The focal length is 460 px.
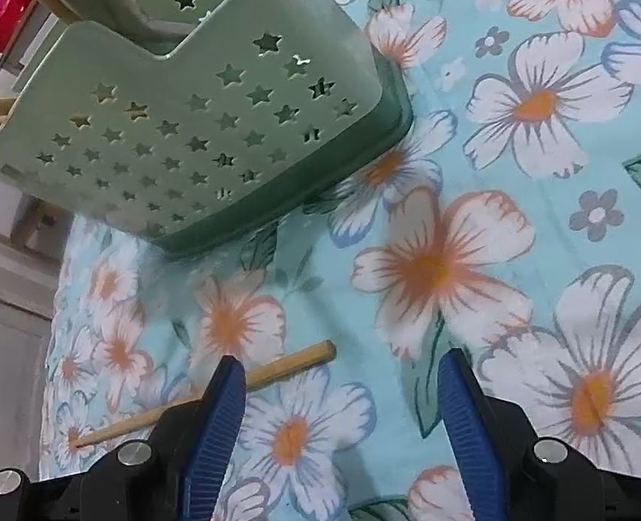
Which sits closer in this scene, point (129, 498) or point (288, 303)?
point (129, 498)

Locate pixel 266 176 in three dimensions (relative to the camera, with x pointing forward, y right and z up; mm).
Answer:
(214, -25, 39)

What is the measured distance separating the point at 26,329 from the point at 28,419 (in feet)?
1.213

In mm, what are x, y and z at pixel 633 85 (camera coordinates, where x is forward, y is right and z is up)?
(125, 109, 61)

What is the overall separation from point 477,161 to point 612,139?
5.2 cm

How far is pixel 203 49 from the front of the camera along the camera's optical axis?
145 millimetres

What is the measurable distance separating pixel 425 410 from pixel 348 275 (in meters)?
0.064

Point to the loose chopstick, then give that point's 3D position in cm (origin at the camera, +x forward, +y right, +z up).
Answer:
(283, 366), at (18.7, -1.5, -4.4)

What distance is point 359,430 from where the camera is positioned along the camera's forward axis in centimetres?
15.5

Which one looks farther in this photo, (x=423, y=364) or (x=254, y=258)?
(x=254, y=258)

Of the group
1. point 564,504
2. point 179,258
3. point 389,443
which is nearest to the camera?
point 564,504

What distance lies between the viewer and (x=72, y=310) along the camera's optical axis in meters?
0.380

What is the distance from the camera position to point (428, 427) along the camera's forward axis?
139mm

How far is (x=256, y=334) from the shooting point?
20.5cm

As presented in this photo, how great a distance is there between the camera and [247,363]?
0.662 ft

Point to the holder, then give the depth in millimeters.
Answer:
[192,117], 174 millimeters

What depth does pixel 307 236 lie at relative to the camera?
207mm

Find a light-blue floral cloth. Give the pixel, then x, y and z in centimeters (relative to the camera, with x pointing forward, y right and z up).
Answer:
(603, 176), at (12.6, 9.1, 2.7)

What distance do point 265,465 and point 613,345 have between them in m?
0.137

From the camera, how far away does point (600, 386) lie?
0.108m
